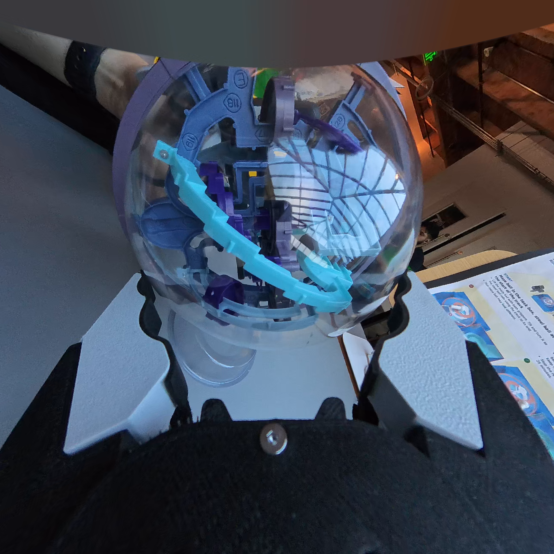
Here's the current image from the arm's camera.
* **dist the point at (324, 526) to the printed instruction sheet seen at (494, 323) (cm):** 48
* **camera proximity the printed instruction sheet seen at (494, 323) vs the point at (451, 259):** printed instruction sheet seen at (494, 323)
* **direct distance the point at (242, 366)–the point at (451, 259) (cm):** 492
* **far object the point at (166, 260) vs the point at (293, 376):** point at (293, 376)
